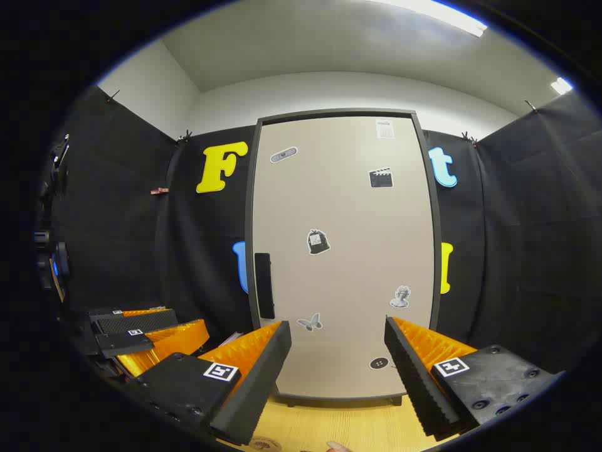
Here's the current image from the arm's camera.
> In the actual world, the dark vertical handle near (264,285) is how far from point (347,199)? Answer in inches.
9.9 inches
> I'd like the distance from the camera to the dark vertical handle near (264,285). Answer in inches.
15.2 inches
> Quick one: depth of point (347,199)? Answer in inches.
14.8 inches
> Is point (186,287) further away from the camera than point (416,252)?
yes
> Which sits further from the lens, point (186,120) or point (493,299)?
point (186,120)
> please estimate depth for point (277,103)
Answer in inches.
43.2 inches
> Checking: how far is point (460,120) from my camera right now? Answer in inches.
37.6 inches
